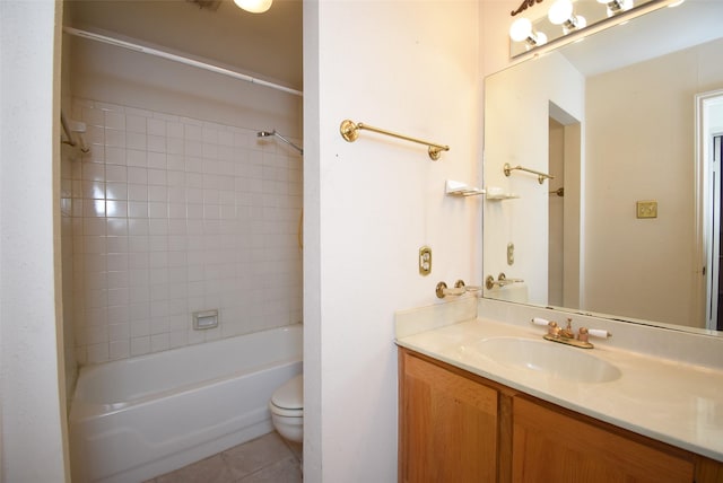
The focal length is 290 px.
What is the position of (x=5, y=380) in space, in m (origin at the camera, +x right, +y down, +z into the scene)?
(-0.68, 0.27, 0.55)

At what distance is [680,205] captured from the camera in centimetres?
100

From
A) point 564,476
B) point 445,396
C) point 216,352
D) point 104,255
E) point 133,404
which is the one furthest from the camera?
point 216,352

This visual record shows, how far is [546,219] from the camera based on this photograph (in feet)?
4.44

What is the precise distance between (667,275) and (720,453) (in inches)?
28.0

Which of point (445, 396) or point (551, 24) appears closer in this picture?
point (445, 396)

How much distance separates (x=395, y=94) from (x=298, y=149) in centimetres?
140

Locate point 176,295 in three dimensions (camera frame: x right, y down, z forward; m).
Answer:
(-1.28, 0.37, 1.99)

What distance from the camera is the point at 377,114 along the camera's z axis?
3.62 feet

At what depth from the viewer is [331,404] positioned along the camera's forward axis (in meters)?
1.01

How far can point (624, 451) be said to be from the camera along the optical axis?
652 mm

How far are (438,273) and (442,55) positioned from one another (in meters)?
1.01

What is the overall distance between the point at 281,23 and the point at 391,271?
1.77 meters

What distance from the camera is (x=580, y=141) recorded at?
4.01ft

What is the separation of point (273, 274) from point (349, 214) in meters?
1.61

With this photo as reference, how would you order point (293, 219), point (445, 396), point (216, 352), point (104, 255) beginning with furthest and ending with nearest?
point (293, 219), point (216, 352), point (104, 255), point (445, 396)

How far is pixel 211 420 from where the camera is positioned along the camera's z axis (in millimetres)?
1613

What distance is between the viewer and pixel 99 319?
1750 mm

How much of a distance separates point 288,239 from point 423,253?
1.53 meters

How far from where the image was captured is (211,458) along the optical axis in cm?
162

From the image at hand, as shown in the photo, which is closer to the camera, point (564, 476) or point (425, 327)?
point (564, 476)

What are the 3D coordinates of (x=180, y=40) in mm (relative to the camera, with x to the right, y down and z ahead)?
(-1206, -1341, 1910)

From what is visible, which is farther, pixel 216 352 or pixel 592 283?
pixel 216 352
